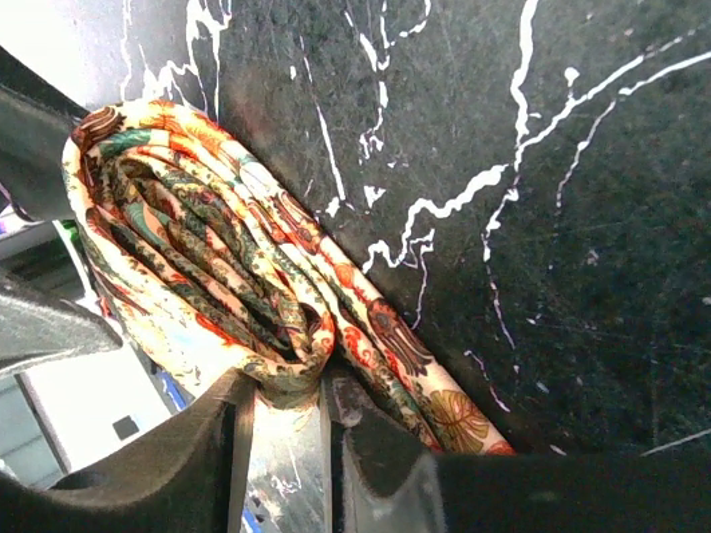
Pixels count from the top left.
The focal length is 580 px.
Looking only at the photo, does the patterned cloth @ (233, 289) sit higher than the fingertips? Yes.
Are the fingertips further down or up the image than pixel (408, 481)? The fingertips are further up in the image.
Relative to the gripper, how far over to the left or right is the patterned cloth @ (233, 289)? Maybe 13 millimeters to the left.
